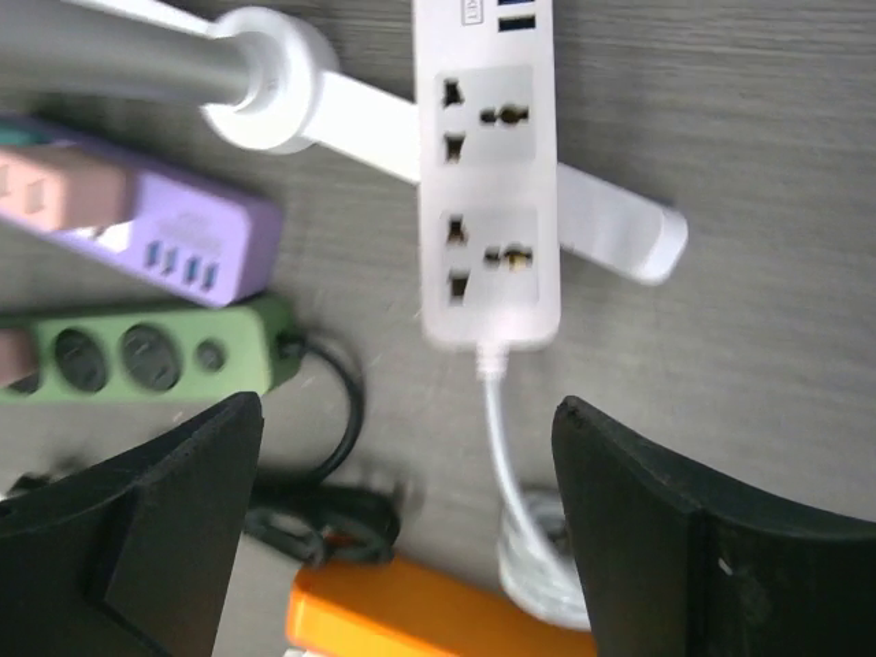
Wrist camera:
If objects were handed over in order from the top of the image to the bottom, which of the white power strip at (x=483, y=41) or the orange block at (x=394, y=609) would be handed over last? Answer: The orange block.
Which of the white power strip or the orange block at (x=394, y=609) sits with a smaller gap to the image's lower border? Answer: The orange block.
